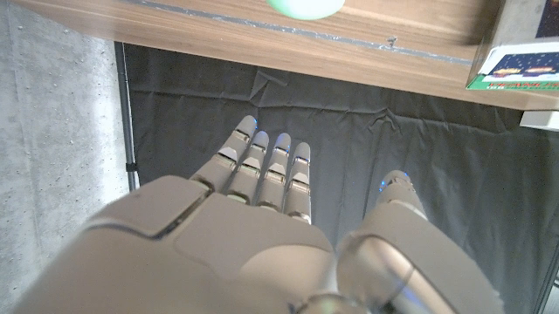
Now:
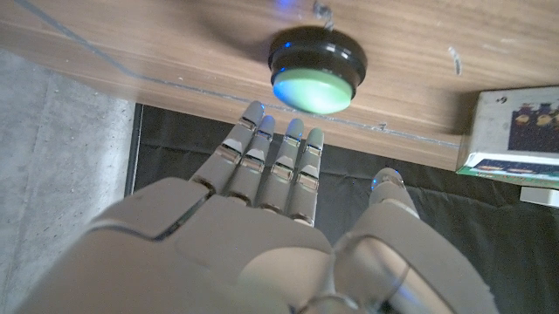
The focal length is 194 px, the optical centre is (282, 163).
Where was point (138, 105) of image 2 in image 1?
[117, 43]
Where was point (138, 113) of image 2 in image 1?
[119, 54]
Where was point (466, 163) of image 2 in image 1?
[482, 68]
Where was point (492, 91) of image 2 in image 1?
out of view
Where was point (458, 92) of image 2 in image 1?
out of view
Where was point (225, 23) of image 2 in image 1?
out of view
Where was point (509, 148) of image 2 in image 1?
[537, 36]
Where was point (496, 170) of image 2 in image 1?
[512, 74]
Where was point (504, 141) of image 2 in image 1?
[533, 28]
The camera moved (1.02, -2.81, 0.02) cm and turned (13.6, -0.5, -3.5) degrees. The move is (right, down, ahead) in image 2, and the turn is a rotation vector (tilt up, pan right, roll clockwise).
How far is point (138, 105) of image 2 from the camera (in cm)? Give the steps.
Match in image 1: (117, 43)
Lens distortion: small, but non-square pixels can throw off triangulation
Estimated depth ~ 60.3 cm
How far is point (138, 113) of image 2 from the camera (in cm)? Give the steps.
Match in image 1: (119, 54)
Lens distortion: small, but non-square pixels can throw off triangulation
Estimated depth ~ 60.4 cm
